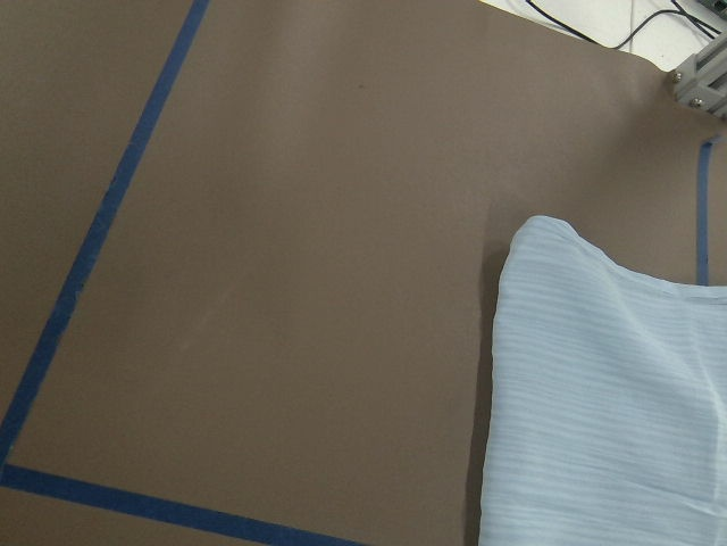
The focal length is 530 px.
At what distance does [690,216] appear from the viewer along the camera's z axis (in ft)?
1.305

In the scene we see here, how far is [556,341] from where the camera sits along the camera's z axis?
341 mm

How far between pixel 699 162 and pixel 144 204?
0.411 m

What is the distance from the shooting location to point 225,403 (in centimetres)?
28.2

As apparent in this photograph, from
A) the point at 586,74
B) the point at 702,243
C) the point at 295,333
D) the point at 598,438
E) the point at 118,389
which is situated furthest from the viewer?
the point at 586,74

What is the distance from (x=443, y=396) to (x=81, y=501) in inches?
7.72

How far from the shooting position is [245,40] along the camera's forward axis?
1.168 ft

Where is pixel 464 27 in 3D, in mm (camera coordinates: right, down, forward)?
(77, -191, 406)

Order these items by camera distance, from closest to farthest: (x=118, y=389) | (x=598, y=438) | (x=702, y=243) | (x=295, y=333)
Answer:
(x=118, y=389) < (x=295, y=333) < (x=598, y=438) < (x=702, y=243)

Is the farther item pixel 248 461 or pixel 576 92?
pixel 576 92

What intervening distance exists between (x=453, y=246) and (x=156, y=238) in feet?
0.598

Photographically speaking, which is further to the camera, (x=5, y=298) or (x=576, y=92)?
(x=576, y=92)

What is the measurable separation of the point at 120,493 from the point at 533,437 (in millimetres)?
228

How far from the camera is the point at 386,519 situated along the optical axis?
28.3 cm

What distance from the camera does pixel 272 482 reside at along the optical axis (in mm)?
275

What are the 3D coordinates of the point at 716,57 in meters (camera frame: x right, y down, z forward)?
(0.264, -0.164, 0.393)

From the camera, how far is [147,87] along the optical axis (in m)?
0.329

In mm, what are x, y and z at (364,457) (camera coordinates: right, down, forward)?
(0, 100, 290)

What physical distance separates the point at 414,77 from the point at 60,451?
317 millimetres

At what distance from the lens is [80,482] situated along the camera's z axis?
0.839 feet

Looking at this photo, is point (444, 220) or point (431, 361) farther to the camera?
point (444, 220)

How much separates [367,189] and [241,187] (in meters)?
0.080

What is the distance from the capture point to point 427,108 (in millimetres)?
374
